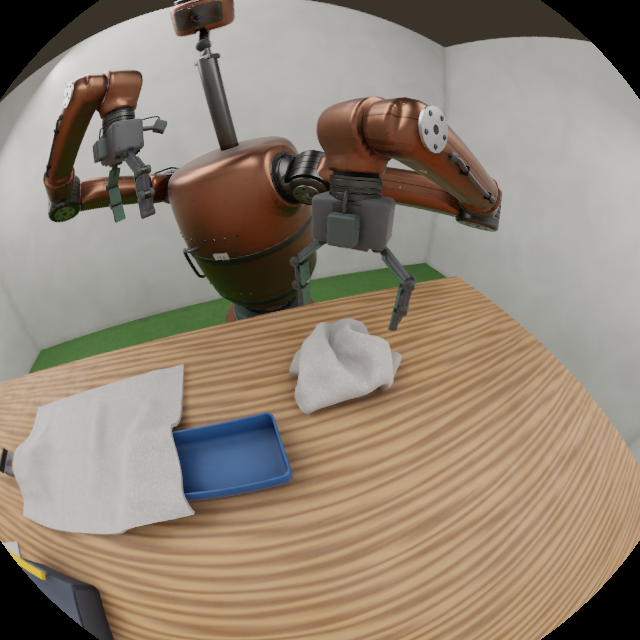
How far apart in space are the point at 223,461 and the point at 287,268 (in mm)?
500

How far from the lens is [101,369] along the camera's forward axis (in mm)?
311

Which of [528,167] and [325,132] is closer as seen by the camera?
[325,132]

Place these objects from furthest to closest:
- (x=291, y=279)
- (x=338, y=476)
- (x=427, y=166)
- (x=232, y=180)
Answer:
(x=291, y=279) > (x=232, y=180) > (x=338, y=476) > (x=427, y=166)

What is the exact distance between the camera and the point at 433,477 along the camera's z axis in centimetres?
20.6

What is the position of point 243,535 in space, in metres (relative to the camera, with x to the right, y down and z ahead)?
(-0.078, 0.220, 0.158)

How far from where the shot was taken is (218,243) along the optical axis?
0.500m

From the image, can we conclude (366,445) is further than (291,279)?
No

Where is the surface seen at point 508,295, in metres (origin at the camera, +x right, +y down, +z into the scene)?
(1.595, -0.207, 1.527)

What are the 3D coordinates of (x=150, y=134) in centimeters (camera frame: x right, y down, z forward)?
(-111.5, -122.0, 89.9)

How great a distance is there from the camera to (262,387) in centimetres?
31.5

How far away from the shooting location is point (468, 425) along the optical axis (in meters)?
0.254

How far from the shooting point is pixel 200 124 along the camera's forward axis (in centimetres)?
101.1

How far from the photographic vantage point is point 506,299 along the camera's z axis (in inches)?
61.21

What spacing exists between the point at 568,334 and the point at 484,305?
4.969 feet

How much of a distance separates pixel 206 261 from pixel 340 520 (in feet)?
2.029

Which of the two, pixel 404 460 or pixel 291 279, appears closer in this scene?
pixel 404 460

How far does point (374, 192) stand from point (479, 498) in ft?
1.245

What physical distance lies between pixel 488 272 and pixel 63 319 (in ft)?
12.983

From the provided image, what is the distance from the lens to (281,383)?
322 millimetres

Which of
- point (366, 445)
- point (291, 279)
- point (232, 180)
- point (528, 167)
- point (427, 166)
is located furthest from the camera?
point (528, 167)

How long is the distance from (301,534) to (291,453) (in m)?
0.098

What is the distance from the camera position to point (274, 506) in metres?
0.188
